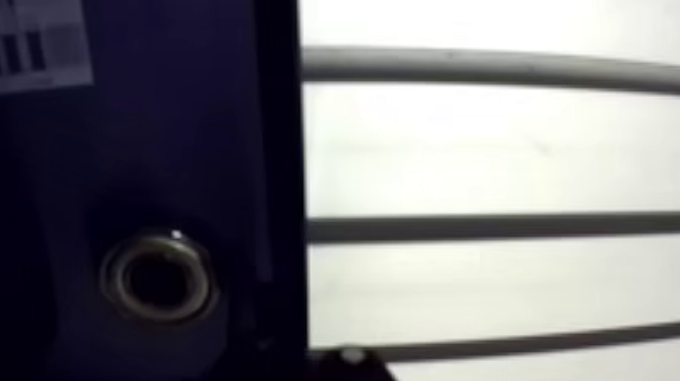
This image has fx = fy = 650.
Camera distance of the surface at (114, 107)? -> 15.5 centimeters or so.
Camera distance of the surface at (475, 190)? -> 18.7 centimeters or so.
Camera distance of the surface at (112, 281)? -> 16.8 centimeters or so.
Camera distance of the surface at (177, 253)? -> 16.8 centimeters or so.
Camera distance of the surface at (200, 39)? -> 15.0 centimeters or so.
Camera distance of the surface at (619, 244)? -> 20.5 centimeters or so.
